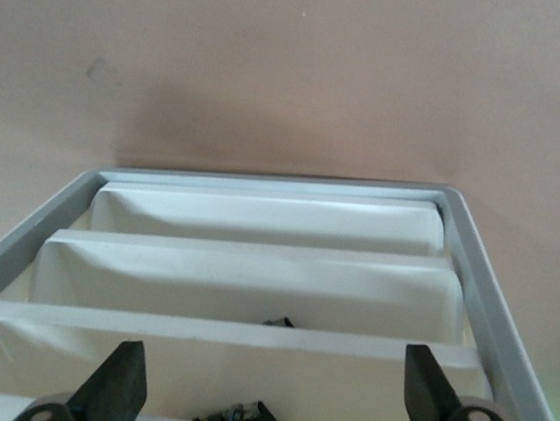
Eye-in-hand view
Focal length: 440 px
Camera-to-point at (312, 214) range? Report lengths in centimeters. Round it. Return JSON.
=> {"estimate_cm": 32}
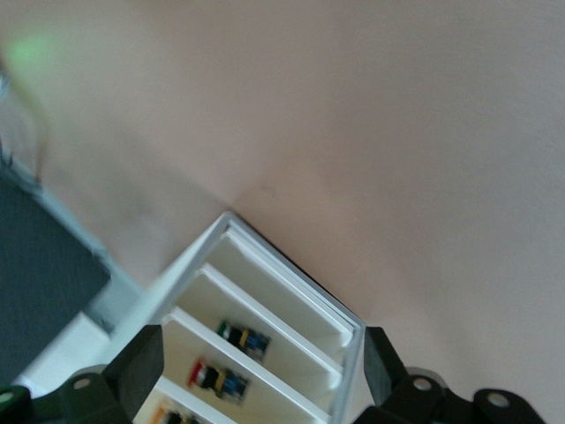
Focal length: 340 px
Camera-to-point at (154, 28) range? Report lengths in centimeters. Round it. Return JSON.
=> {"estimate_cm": 34}
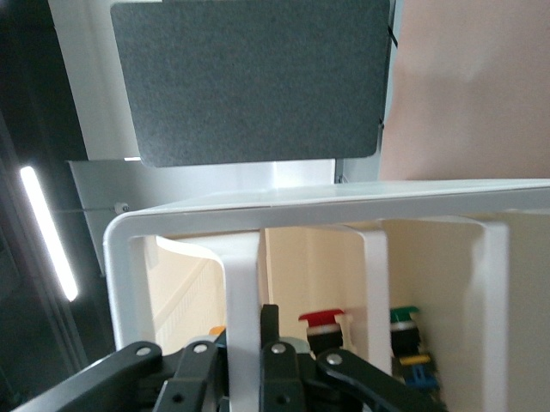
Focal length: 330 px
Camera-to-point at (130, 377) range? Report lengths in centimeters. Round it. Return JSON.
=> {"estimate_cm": 10}
